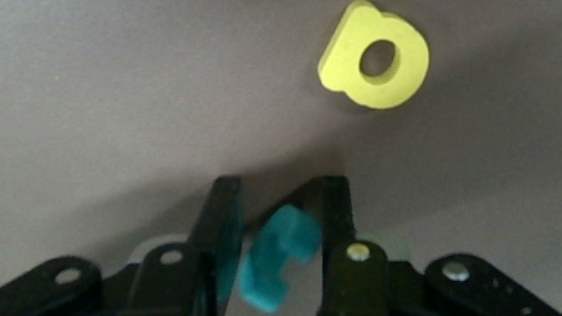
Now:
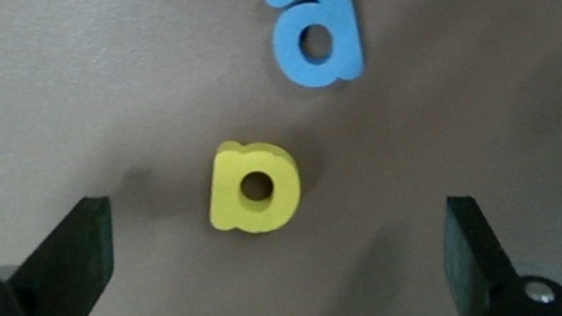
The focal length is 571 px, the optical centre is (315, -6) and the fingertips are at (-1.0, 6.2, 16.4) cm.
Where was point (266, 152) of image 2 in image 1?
[407, 24]
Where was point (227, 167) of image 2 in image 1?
[360, 24]
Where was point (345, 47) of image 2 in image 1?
out of view
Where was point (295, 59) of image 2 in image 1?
out of view
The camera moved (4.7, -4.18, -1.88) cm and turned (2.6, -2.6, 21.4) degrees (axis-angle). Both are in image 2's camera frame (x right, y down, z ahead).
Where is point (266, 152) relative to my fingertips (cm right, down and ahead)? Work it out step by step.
Match in image 1: (407, 24)
Lens distortion: small
Corrected for the turn = (407, 24) rotated by (-2.6, 2.6, -21.4) degrees = (443, 9)
Parallax in x = 443 - 266 = 177 px
Pixels from centre = 443 - 315 = 128 px
Depth = (focal length * move right - pixels from centre * move ahead) / parallax = (571 * 4.7 - 128 * (-1.88)) / 177 = (2683.7 - (-240.64)) / 177 = 2924.34 / 177 = 16.5 cm
Right of the camera = (x - centre x) * depth / focal length = (266 - 315) * 16.5 / 571 = -1.4 cm
Down from the camera = (y - centre y) * depth / focal length = (152 - (-6)) * 16.5 / 571 = 4.6 cm
Offset = (right, down, depth) - fingertips = (-1.4, 4.6, 16.5) - (-1.0, 6.2, 16.4) = (-0.4, -1.6, 0.1) cm
If I closed now, would that point be between the fingertips? maybe
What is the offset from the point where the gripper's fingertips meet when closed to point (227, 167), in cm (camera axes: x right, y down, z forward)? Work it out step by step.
Match in image 1: (360, 24)
Lens distortion: small
Corrected for the turn = (360, 24) rotated by (-2.6, 2.6, -21.4) degrees = (398, 26)
Parallax in x = 398 - 227 = 171 px
Pixels from centre = 398 - 315 = 83 px
Depth = (focal length * move right - pixels from centre * move ahead) / parallax = (571 * 4.7 - 83 * (-1.88)) / 171 = (2683.7 - (-156.04)) / 171 = 2839.74 / 171 = 16.6 cm
Right of the camera = (x - centre x) * depth / focal length = (227 - 315) * 16.6 / 571 = -2.6 cm
Down from the camera = (y - centre y) * depth / focal length = (167 - (-6)) * 16.6 / 571 = 5.0 cm
Offset = (right, down, depth) - fingertips = (-2.6, 5.0, 16.6) - (-1.0, 6.2, 16.4) = (-1.6, -1.2, 0.2) cm
If I closed now, would that point be between the fingertips? maybe
